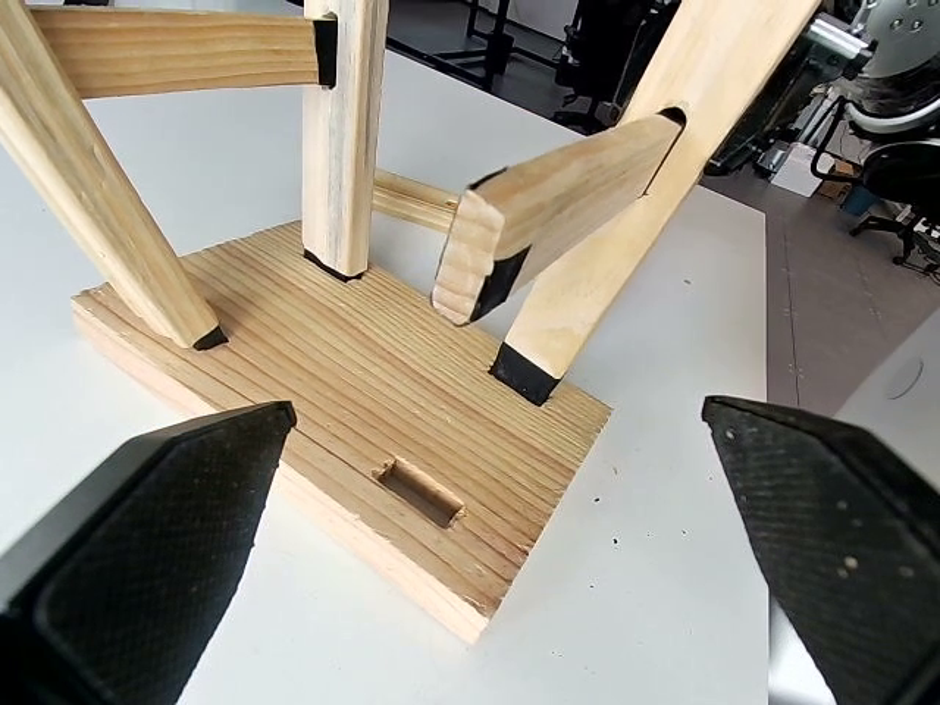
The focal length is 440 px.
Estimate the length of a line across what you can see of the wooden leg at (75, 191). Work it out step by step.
True span ≈ 2.6 cm
Endpoints: (51, 207), (119, 166)
Span in the image = √((119 - 51)² + (207 - 166)²) = 79 px
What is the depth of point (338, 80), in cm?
20.8
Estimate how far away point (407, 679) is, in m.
0.16
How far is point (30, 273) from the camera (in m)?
0.24
